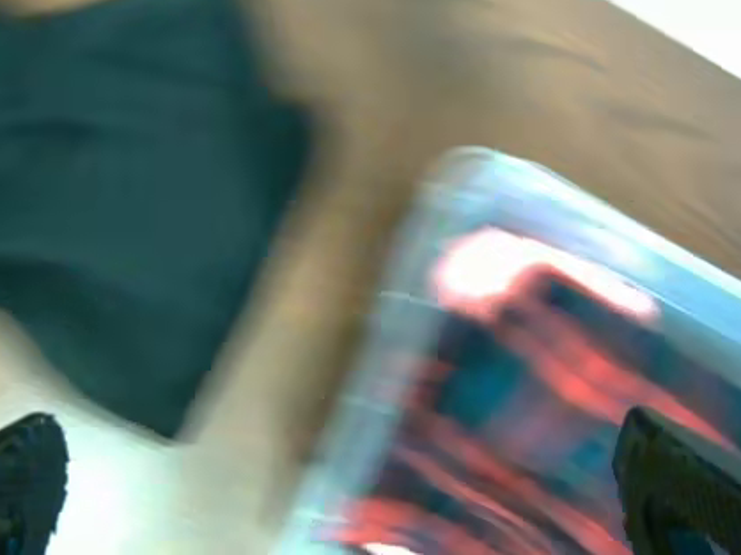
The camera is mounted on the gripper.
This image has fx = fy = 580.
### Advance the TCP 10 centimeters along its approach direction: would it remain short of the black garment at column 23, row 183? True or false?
True

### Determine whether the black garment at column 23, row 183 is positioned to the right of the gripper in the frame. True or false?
False

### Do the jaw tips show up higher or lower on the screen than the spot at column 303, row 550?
Higher

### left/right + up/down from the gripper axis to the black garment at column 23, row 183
16.5 centimeters to the left, 3.9 centimeters down

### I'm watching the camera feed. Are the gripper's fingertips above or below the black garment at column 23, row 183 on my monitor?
Below

